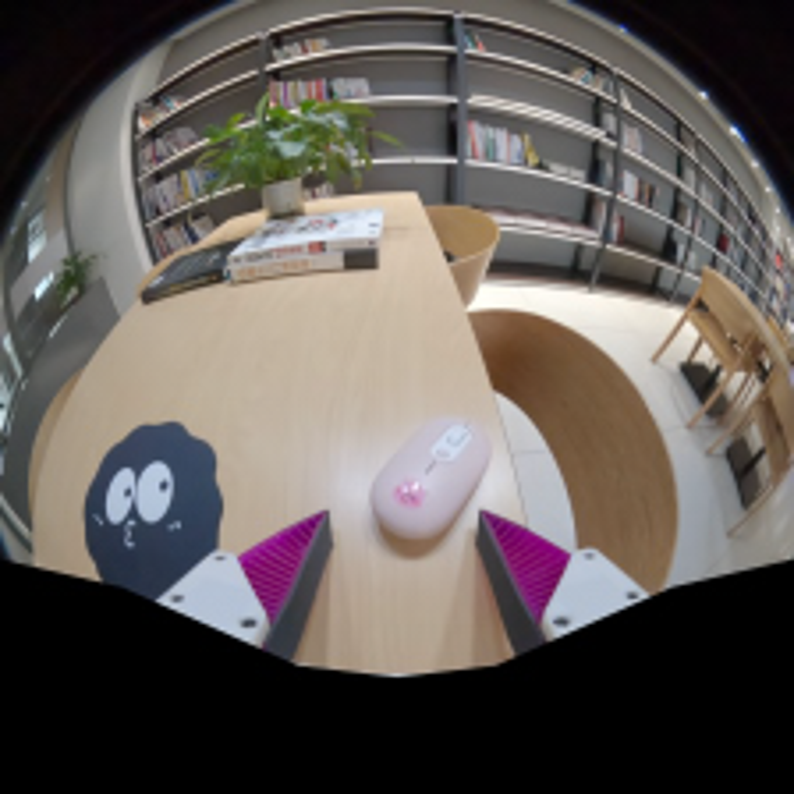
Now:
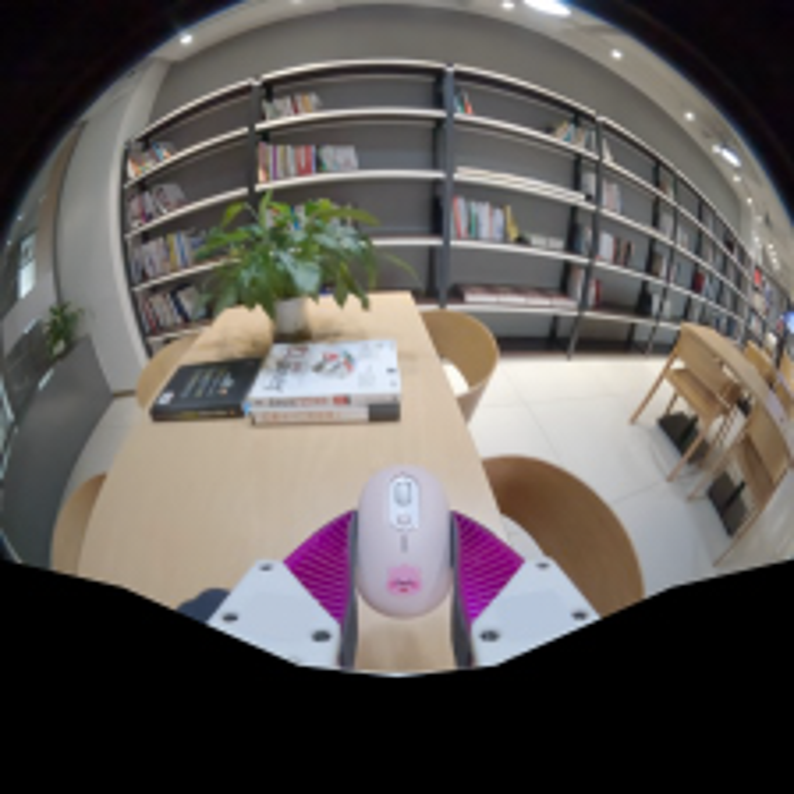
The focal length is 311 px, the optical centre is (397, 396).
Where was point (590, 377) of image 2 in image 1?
[612, 311]
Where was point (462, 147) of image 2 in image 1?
[476, 79]
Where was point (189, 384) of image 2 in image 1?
[180, 266]
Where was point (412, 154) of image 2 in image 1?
[425, 83]
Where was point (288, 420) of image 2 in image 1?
[264, 274]
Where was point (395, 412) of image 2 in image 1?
[372, 260]
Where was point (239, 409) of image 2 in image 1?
[221, 273]
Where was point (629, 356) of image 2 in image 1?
[652, 299]
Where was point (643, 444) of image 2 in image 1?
[664, 386]
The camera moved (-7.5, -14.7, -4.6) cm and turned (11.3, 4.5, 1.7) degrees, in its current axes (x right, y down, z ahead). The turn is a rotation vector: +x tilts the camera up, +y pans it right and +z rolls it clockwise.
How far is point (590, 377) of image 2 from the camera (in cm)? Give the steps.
Same point in image 1: (612, 311)
Lens distortion: too large to triangulate
Estimated depth ≈ 207.9 cm
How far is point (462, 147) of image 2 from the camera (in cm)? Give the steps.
Same point in image 1: (476, 79)
Lens distortion: too large to triangulate
Estimated depth ≈ 148.7 cm
